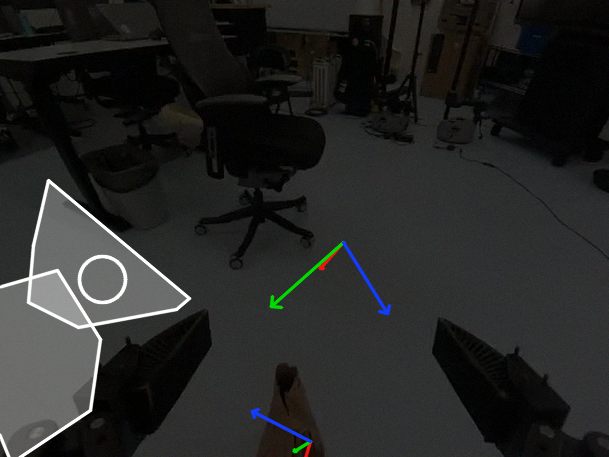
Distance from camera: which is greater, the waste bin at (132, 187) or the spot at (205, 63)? The waste bin at (132, 187)
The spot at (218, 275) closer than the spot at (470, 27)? Yes
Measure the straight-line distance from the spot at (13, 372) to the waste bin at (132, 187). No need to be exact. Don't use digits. Three feet
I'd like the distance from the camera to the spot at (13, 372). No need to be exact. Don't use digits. Three feet
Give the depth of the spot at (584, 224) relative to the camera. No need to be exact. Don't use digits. Six feet
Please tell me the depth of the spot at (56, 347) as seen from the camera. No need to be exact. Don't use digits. Four feet
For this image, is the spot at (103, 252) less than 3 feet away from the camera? No
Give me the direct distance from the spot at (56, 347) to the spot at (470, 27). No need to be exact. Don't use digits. Twelve feet
